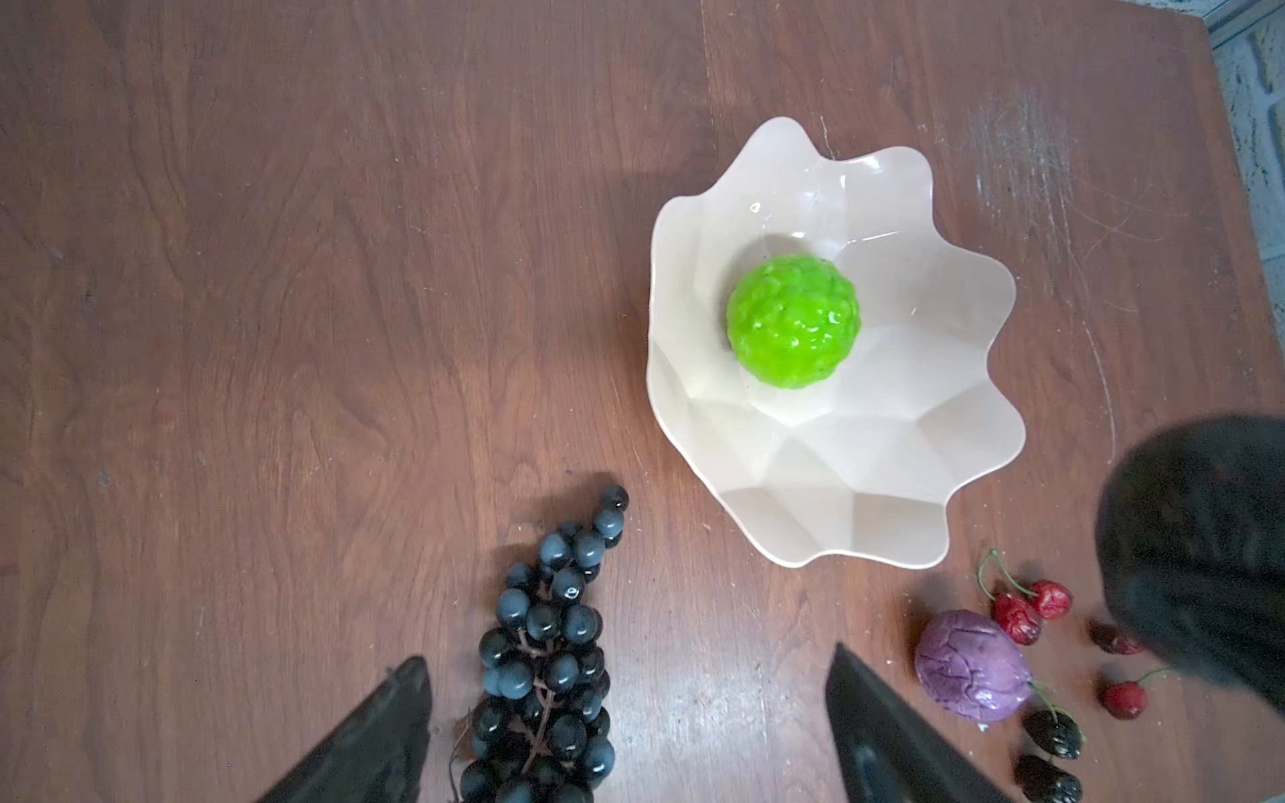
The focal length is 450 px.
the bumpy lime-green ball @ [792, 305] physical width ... 7.7 cm.
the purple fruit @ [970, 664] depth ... 28.0 cm.
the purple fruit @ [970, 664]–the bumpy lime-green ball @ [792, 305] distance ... 23.6 cm.
